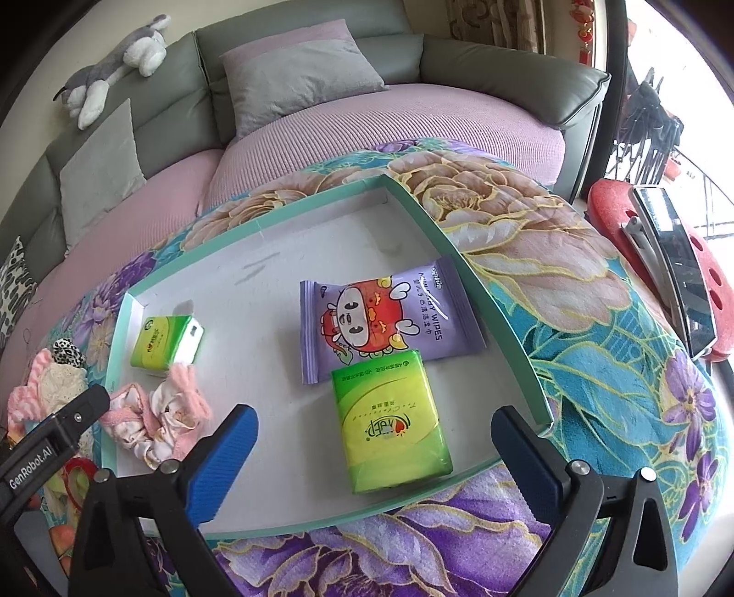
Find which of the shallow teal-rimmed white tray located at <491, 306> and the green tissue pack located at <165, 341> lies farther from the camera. The green tissue pack
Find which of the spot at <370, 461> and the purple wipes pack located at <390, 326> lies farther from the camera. The purple wipes pack located at <390, 326>
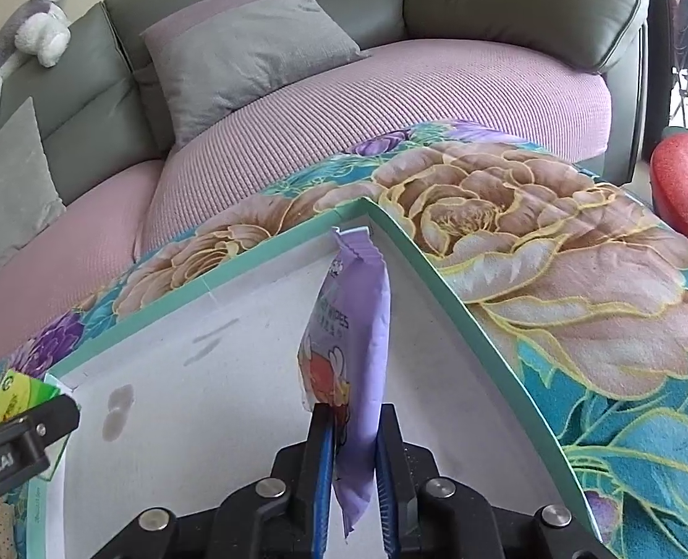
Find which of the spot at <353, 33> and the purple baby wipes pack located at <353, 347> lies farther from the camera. The spot at <353, 33>
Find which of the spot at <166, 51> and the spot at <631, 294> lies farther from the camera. The spot at <166, 51>
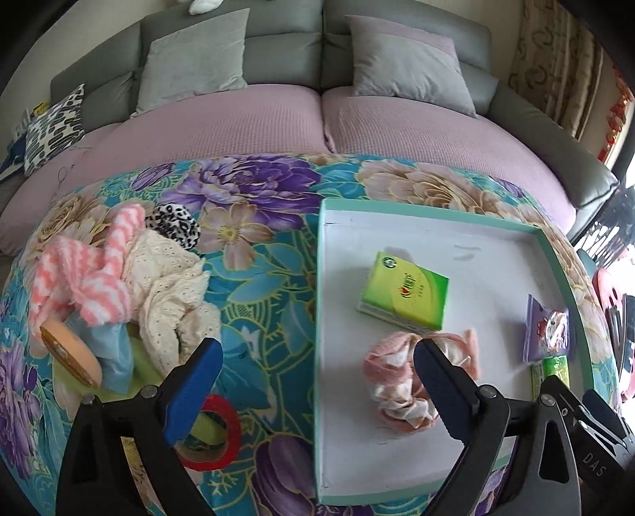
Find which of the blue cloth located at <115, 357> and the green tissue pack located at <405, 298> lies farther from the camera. The green tissue pack
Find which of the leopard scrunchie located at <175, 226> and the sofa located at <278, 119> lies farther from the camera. The sofa
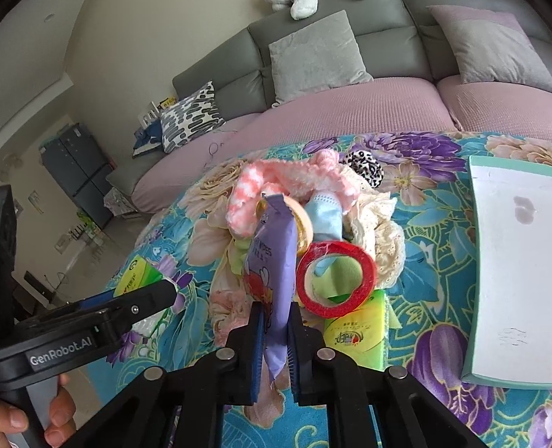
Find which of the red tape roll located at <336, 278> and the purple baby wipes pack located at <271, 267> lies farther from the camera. The red tape roll
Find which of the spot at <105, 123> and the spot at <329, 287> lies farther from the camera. The spot at <105, 123>
